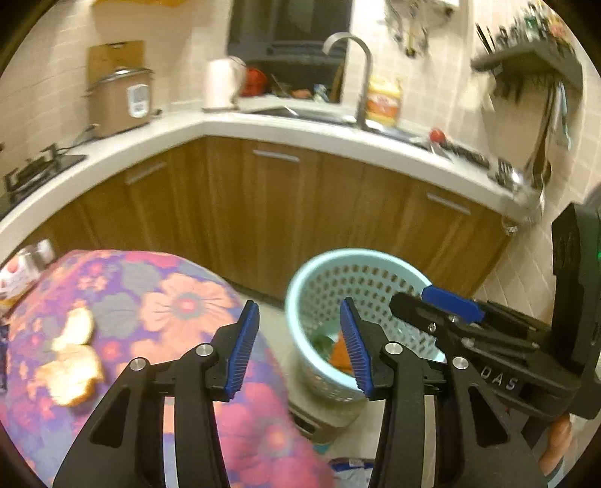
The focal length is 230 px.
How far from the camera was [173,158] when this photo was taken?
1.872 ft

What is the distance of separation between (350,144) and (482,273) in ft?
1.952

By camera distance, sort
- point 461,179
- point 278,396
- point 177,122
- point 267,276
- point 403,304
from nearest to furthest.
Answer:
point 403,304, point 278,396, point 461,179, point 177,122, point 267,276

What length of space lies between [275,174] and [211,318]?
0.527m

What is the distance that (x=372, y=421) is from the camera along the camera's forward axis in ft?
2.280

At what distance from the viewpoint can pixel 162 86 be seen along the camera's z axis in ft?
2.743

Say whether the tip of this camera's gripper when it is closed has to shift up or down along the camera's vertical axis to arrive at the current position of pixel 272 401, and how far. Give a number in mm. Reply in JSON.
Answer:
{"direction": "down", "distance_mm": 103}

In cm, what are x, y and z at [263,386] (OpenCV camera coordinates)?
(-3.3, 12.7, 18.2)

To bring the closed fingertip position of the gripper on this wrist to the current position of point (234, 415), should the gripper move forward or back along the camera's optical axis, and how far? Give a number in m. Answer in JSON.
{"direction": "forward", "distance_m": 0.025}

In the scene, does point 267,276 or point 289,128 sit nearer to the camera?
point 289,128

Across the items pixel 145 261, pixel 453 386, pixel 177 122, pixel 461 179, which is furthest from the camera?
pixel 177 122

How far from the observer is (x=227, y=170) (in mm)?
708

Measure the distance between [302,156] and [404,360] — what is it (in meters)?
0.606

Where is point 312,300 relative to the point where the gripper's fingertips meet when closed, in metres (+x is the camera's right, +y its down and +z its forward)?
(0.023, 0.063, 0.297)

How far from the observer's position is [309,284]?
1.269 ft

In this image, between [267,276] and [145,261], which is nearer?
[145,261]

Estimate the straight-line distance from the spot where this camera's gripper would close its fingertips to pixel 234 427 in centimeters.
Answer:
13.1

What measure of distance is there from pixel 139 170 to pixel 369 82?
36.98 inches

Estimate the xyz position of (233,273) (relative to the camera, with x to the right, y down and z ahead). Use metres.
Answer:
(-0.311, 0.115, 1.042)

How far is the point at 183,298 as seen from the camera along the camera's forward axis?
24.0 centimetres

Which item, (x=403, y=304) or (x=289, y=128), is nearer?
(x=403, y=304)

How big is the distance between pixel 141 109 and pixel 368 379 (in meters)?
0.920

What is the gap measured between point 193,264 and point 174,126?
0.527 m

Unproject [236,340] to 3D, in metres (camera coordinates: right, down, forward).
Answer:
(-0.025, 0.036, 0.084)

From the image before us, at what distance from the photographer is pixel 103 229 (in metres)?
0.410

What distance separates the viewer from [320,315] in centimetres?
48.7

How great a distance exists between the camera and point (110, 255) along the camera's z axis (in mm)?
268
